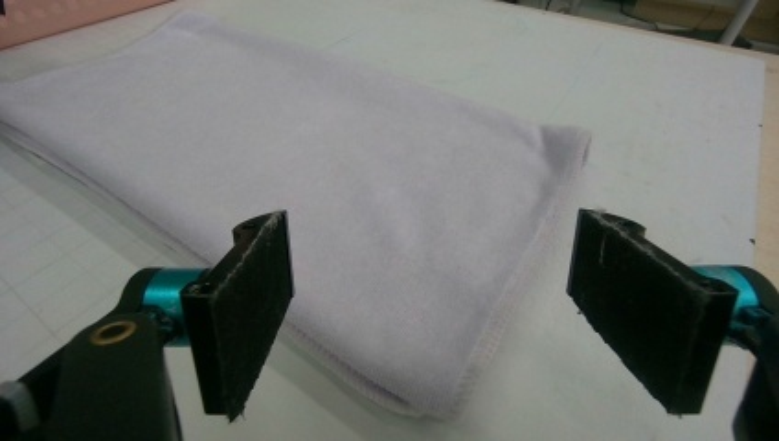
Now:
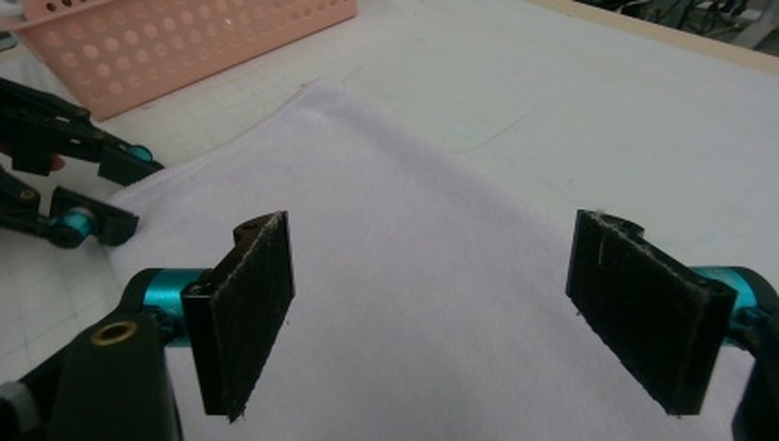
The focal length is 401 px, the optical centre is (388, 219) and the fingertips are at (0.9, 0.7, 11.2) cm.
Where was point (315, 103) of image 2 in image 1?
[185, 25]
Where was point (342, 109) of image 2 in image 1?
[210, 28]
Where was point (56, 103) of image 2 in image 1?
out of view
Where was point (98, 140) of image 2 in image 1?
out of view
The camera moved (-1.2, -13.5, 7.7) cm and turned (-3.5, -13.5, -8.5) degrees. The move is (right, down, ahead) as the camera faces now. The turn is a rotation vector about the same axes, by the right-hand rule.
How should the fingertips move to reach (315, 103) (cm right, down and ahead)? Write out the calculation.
Same point in image 1: (185, 25)
Lens distortion: small
Corrected for the turn = (185, 25) rotated by (3.5, 13.5, 8.5) degrees = (318, -10)
Shift in y = -10 - 103 = -113 px
Pixels from centre = -10 - 219 = -229 px
Depth = (focal length * move down - pixels from centre * move ahead) / shift = (401 * (-13.5) - (-229) * 7.7) / (-113) = (-5413.5 - (-1763.3)) / (-113) = -3650.2 / (-113) = 32.3 cm
Right of the camera = (x - centre x) * depth / focal length = (315 - 388) * 32.3 / 401 = -5.9 cm
Down from the camera = (y - centre y) * depth / focal length = (103 - 219) * 32.3 / 401 = -9.3 cm
From the fingertips = (right, down, depth) - fingertips = (-5.9, -9.3, 32.3) - (0.9, 0.7, 11.2) = (-6.8, -10.0, 21.1) cm
Between the fingers? no
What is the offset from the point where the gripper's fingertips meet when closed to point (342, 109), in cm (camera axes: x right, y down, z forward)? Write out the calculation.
Same point in image 1: (210, 28)
Lens distortion: small
Corrected for the turn = (210, 28) rotated by (3.5, 13.5, 8.5) degrees = (340, -6)
Shift in y = -6 - 109 = -115 px
Pixels from centre = -6 - 219 = -225 px
Depth = (focal length * move down - pixels from centre * move ahead) / shift = (401 * (-13.5) - (-225) * 7.7) / (-115) = (-5413.5 - (-1732.5)) / (-115) = -3681 / (-115) = 32.0 cm
Right of the camera = (x - centre x) * depth / focal length = (342 - 388) * 32.0 / 401 = -3.7 cm
Down from the camera = (y - centre y) * depth / focal length = (109 - 219) * 32.0 / 401 = -8.8 cm
From the fingertips = (right, down, depth) - fingertips = (-3.7, -8.8, 32.0) - (0.9, 0.7, 11.2) = (-4.6, -9.5, 20.8) cm
Between the fingers? no
